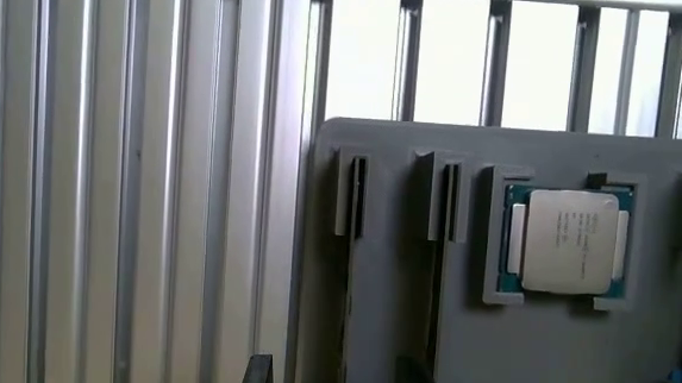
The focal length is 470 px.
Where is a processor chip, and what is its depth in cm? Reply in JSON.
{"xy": [571, 226], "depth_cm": 19.0}
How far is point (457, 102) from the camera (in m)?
0.208
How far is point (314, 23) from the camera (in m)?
0.209
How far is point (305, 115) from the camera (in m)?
0.210
